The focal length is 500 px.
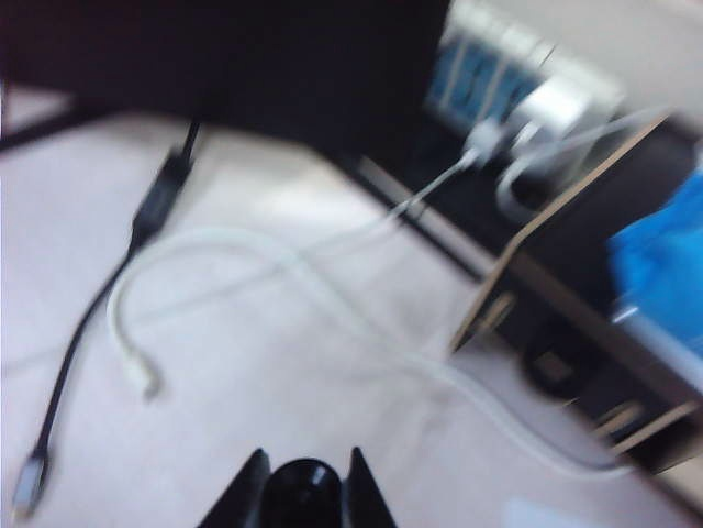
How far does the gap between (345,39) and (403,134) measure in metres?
0.079

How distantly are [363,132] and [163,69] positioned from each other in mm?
149

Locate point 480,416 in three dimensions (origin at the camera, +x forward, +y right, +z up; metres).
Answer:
(0.323, 0.079, -0.099)

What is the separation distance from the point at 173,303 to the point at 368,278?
0.459ft

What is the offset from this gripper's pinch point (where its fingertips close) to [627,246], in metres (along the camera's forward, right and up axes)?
(0.136, 0.133, 0.044)

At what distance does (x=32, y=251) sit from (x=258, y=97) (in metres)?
0.192

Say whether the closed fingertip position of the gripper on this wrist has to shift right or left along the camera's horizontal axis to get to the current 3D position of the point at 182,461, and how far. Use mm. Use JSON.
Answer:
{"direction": "left", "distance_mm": 89}

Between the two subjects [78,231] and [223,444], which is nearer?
[223,444]

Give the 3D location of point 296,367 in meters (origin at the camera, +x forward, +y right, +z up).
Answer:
(0.326, -0.040, -0.069)

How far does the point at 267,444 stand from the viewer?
0.294 m

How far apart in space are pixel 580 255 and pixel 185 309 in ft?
0.816

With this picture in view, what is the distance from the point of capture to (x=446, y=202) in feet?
1.407

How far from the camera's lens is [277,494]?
0.090m

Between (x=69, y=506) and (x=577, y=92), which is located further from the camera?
(x=577, y=92)

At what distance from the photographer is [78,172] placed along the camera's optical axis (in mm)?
401

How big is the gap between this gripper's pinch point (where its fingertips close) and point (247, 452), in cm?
21.4

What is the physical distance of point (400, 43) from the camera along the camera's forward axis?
31.0cm

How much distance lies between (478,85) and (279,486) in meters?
0.442

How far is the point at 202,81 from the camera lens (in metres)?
0.362

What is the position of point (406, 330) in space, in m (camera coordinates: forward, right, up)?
(0.354, 0.035, -0.048)

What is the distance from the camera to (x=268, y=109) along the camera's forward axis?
1.217 ft

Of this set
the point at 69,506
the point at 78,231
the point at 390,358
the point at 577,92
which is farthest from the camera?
the point at 577,92

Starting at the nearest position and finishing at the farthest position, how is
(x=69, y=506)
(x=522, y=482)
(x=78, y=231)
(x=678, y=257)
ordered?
(x=678, y=257) < (x=69, y=506) < (x=522, y=482) < (x=78, y=231)

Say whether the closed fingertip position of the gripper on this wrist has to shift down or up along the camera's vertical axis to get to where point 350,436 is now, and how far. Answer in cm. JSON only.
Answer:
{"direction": "down", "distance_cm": 6.8}

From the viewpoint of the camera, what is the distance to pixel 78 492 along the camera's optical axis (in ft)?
0.872

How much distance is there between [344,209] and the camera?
418 millimetres

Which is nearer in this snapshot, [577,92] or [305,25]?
[305,25]
